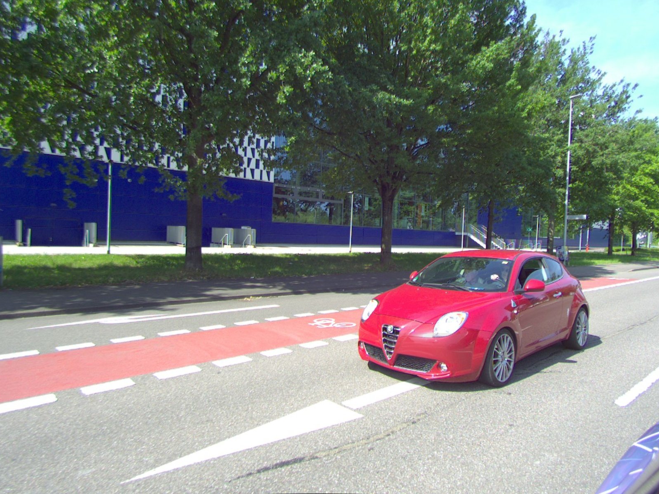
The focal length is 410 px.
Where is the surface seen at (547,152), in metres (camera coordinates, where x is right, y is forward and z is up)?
(13.30, 25.29, 5.56)

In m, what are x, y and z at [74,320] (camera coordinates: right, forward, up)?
(-4.76, 7.50, -1.32)

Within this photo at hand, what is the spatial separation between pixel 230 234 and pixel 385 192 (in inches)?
452

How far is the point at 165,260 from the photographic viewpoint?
17.2 m

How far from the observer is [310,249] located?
2882cm

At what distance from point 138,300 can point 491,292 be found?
786 cm

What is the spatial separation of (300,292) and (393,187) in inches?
383

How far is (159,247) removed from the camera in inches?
915

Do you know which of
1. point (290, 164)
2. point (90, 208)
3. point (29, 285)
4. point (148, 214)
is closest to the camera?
point (29, 285)

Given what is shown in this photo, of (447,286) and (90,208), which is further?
(90,208)

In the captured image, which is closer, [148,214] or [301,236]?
[148,214]

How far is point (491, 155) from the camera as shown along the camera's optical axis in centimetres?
1898

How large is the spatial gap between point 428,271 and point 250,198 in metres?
26.3

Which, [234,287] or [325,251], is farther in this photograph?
[325,251]

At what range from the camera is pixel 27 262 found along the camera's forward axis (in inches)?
560

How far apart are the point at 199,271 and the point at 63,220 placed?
47.8 feet

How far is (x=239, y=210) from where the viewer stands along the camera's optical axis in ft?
99.7

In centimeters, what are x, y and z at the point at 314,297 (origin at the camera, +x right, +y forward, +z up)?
(-41, 1122, -134)

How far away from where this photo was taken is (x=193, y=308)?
896 centimetres

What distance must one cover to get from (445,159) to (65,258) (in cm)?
1864

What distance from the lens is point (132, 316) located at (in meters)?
7.91

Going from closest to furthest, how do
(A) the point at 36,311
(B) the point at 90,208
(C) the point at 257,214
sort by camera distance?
(A) the point at 36,311 < (B) the point at 90,208 < (C) the point at 257,214

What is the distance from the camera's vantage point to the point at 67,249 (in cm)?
1919
